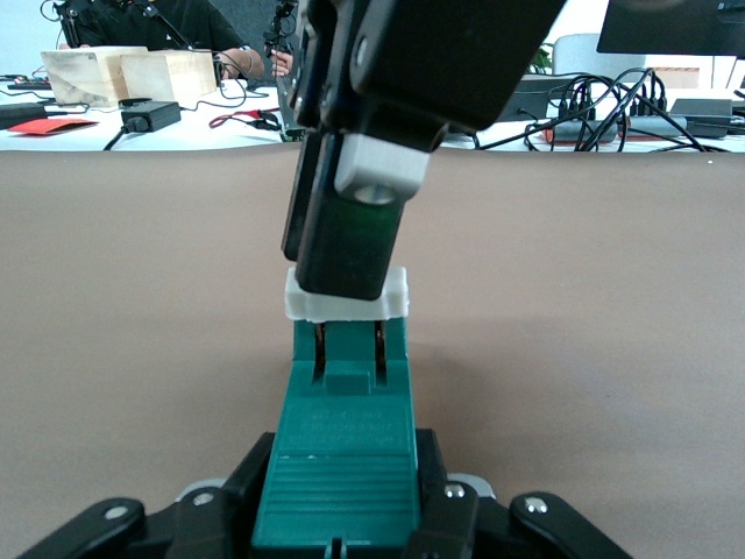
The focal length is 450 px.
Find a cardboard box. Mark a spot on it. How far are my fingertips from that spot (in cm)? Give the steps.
Where the fingertips would meet: at (347, 455), depth ≈ 16.4 cm
Cardboard box: at (179, 76), depth ≈ 90.8 cm
Forward = object depth - fingertip depth = 90.8 - 16.4 = 74.4 cm
Right of the fingertips ≈ -38.8 cm
Down from the fingertips ≈ -48.5 cm
Straight-line distance = √(forward² + right² + down²) = √(74.4² + (-38.8)² + (-48.5)²) = 96.9 cm
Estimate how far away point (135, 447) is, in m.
0.170
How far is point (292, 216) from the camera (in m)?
0.165
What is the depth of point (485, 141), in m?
0.628
